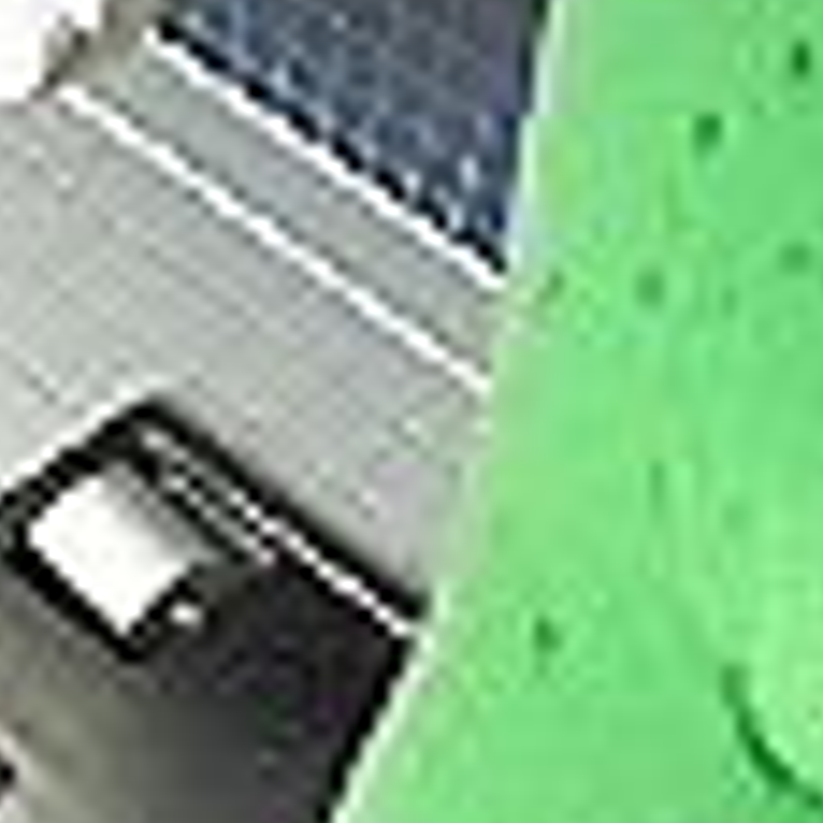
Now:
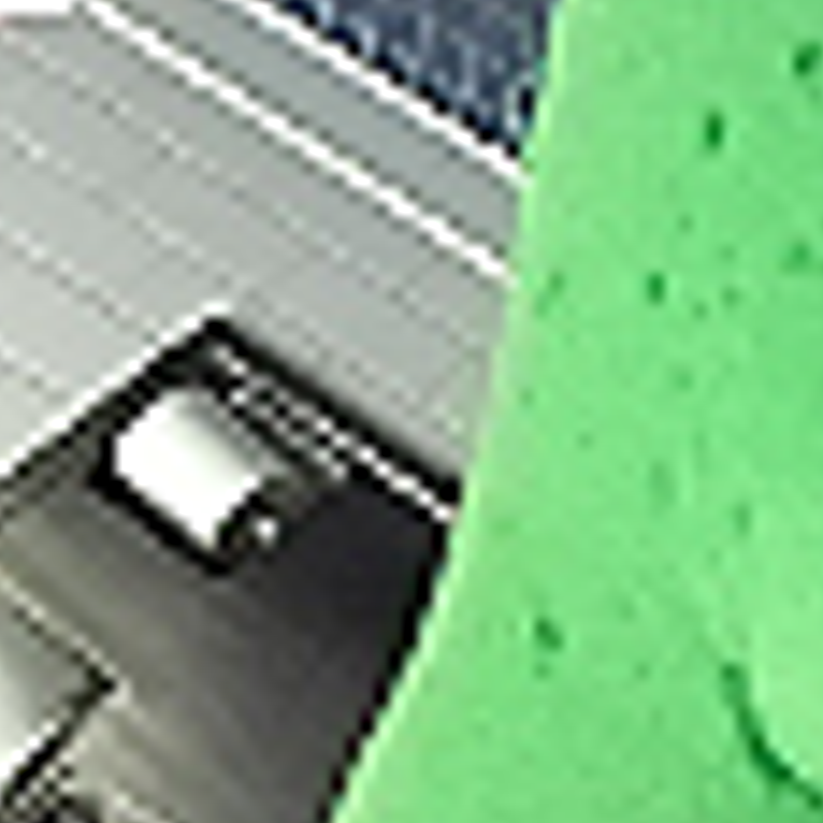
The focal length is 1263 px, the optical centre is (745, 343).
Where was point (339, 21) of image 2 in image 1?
[298, 107]
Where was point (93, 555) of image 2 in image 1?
[10, 638]
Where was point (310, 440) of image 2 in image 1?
[239, 526]
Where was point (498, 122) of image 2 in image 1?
[449, 210]
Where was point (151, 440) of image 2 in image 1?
[71, 526]
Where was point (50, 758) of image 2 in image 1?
out of view
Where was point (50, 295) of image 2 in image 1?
out of view
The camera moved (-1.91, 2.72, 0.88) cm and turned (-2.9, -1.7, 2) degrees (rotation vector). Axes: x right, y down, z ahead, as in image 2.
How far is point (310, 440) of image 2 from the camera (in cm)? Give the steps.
Same point in image 1: (239, 526)
Lens distortion: small
Corrected for the turn = (239, 526) rotated by (2.9, 1.7, -2) degrees = (290, 476)
Shift in y = 476 - 440 = 36 px
Pixels from centre = 476 - 343 = 133 px
Depth = (focal length * move down - pixels from centre * move ahead) / shift = (1263 * 2.72 - 133 * 0.88) / 36 = (3435.36 - 117.04) / 36 = 3318.32 / 36 = 92.2 cm
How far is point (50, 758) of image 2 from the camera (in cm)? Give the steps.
Same point in image 1: out of view, so can't triangulate
Estimated depth ≈ 76.4 cm
